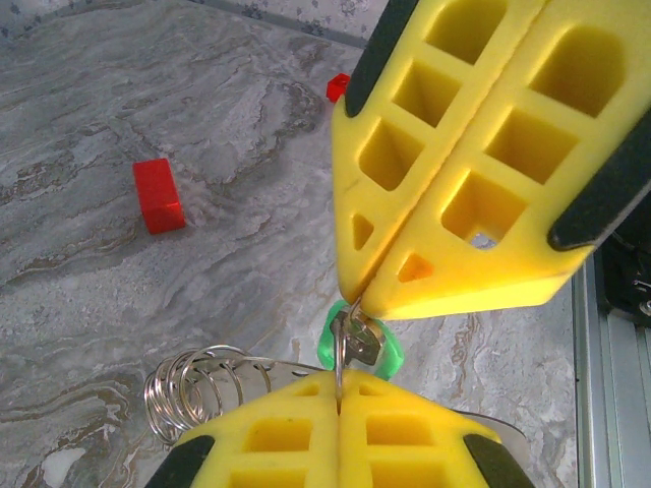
If I poke the red block at (x=161, y=207) on its left side, will it slide toward the centre of the photo? -> Yes
If the picture stays fixed, which way must the frame move to put the whisk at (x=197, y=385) in the centre, left or right? -> Left
If something struck the whisk on its right as seen in the photo, would the whisk move toward the middle or the edge of the frame? -> The edge
In a top-bottom mirrored copy of this photo, which side shows the red block at (x=161, y=207), right or left? -> Left
